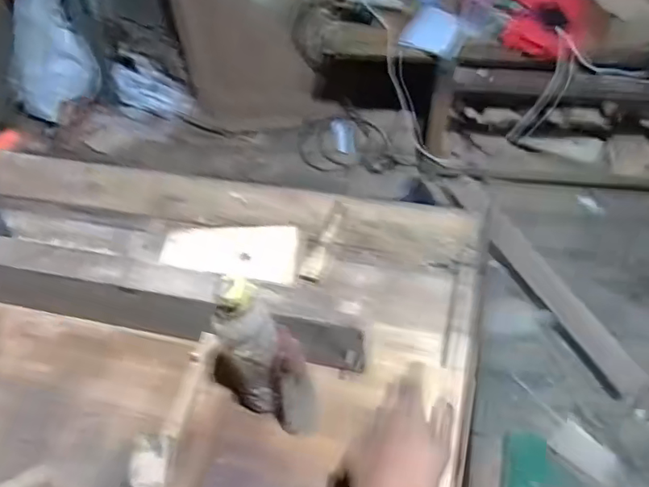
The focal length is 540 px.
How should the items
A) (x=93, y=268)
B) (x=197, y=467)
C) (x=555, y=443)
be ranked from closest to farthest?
(x=197, y=467)
(x=93, y=268)
(x=555, y=443)

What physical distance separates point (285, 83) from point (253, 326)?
2142mm

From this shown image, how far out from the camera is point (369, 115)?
2.550 metres

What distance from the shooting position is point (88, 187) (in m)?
0.952

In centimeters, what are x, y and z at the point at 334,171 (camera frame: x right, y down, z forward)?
(4.5, -31.2, 235.4)

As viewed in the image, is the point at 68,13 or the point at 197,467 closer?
the point at 197,467

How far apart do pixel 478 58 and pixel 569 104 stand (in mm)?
725

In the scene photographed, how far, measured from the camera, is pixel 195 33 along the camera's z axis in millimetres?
2458

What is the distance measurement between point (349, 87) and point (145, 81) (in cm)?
104.3

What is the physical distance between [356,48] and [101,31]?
1325 millimetres

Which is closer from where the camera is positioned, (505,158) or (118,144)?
(505,158)

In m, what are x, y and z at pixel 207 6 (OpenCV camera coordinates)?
(-0.506, -1.025, 2.359)

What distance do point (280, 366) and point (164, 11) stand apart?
7.795 ft

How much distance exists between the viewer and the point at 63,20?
2433 millimetres

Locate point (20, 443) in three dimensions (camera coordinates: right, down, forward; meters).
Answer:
(-0.372, 0.245, 0.667)

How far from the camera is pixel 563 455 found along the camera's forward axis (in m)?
1.521

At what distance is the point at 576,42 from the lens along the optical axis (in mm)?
1940

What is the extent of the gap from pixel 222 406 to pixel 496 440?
1184mm

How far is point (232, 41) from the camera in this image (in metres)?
2.439

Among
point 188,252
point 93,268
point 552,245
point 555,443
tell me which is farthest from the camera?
point 552,245

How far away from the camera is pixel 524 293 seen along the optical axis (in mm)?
1745

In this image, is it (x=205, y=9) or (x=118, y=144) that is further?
(x=118, y=144)

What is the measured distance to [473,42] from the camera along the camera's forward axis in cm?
191.3
